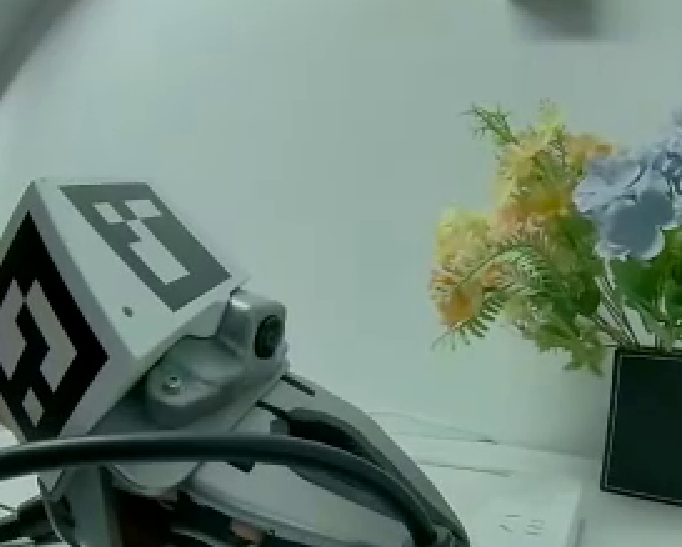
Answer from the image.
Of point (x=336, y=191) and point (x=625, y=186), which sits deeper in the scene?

Measured from the camera, the farther of point (x=336, y=191) and point (x=625, y=186) is point (x=336, y=191).

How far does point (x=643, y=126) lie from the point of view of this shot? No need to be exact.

The picture puts point (x=643, y=126) at a depth of 33 centimetres.

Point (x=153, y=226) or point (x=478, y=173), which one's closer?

For point (x=478, y=173) versus point (x=153, y=226), closer to the camera is point (x=153, y=226).

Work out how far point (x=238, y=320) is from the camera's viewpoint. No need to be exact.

The depth of point (x=238, y=320) is 15 centimetres.

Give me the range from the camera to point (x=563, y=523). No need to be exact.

Point (x=563, y=523) has a depth from the camera of 15 centimetres.

